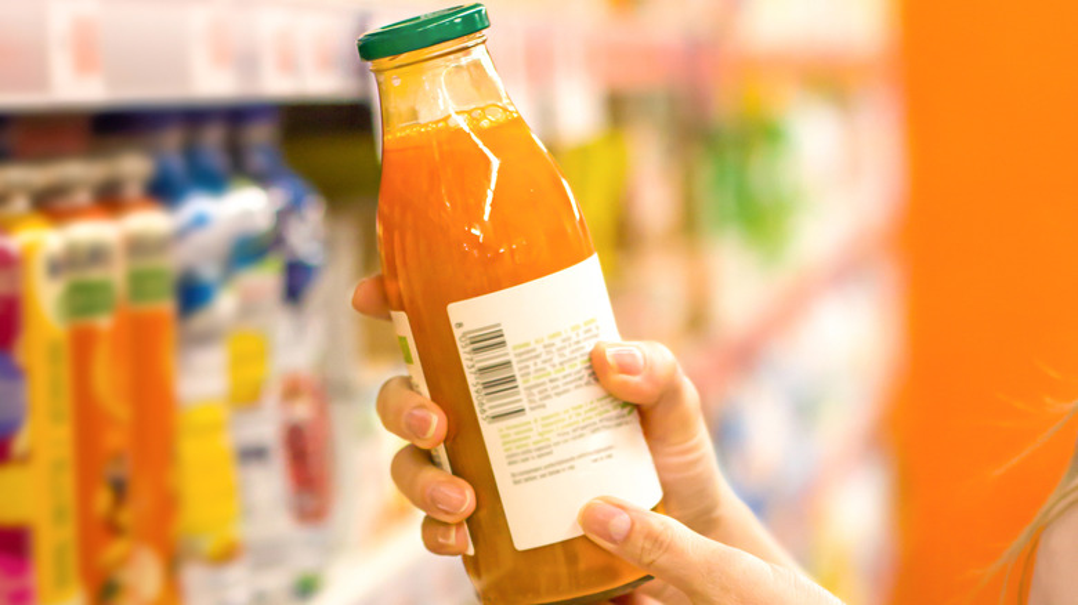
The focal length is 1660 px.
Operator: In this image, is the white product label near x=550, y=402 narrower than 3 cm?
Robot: no
